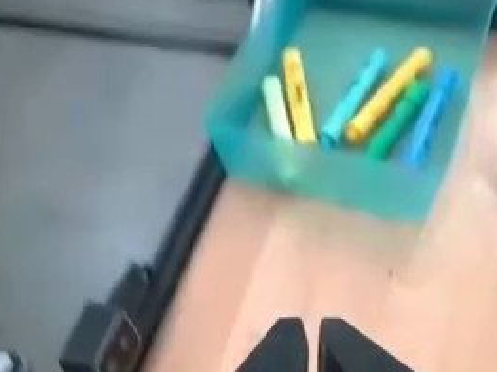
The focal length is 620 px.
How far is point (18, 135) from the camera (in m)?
1.801
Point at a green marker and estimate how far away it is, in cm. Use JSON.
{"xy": [410, 103], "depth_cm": 53.0}
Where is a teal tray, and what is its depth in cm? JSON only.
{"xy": [359, 0], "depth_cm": 61.9}
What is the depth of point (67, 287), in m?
1.456
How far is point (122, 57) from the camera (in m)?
1.977
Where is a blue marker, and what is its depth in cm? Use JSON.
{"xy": [376, 65], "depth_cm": 56.1}
